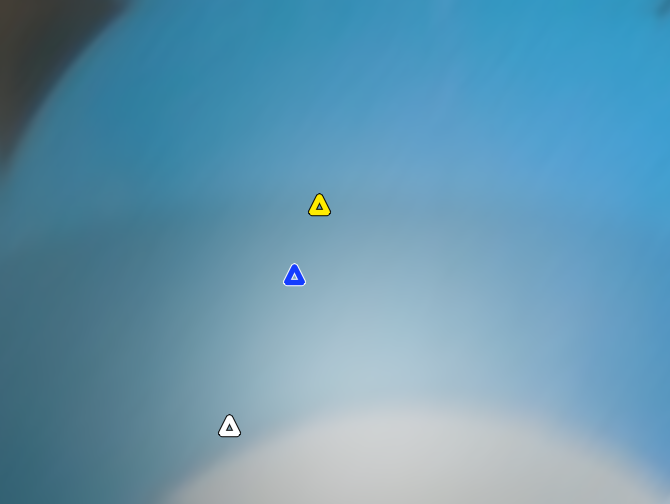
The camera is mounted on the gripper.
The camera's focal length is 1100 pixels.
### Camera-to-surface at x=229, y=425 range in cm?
roughly 6.8 cm

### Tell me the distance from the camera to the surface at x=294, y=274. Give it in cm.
roughly 6.9 cm

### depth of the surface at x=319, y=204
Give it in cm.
roughly 7.0 cm

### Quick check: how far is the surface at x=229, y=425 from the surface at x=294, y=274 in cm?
roughly 1.0 cm

